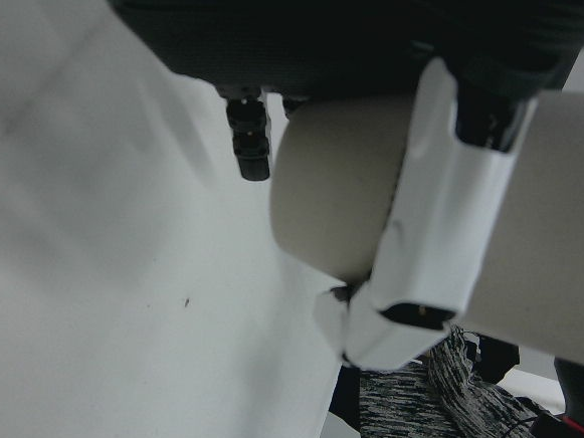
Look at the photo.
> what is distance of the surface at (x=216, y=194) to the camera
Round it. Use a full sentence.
The camera is separated from the surface at (x=216, y=194) by 37 cm.
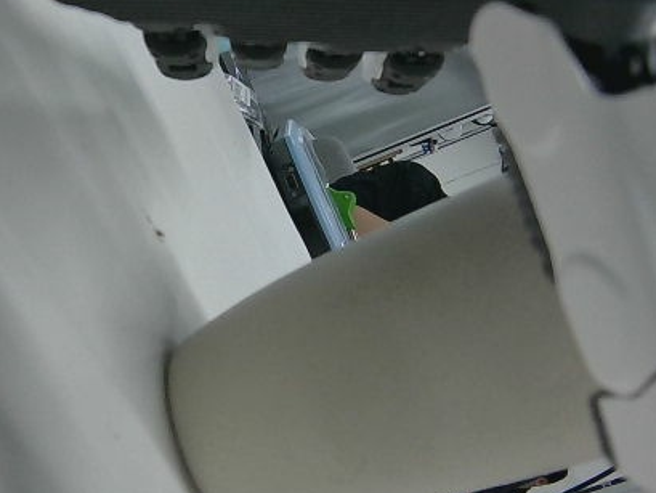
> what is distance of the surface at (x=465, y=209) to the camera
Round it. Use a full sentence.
The camera is separated from the surface at (x=465, y=209) by 18 cm.
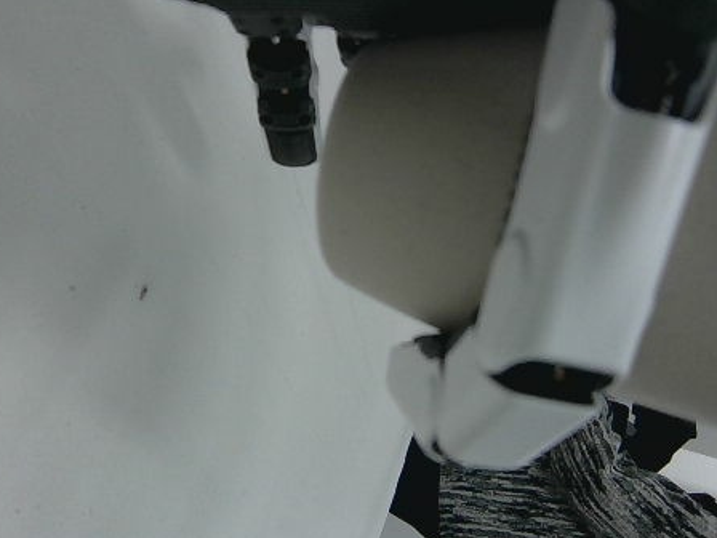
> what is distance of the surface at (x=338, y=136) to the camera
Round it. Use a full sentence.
The camera is separated from the surface at (x=338, y=136) by 11 cm.
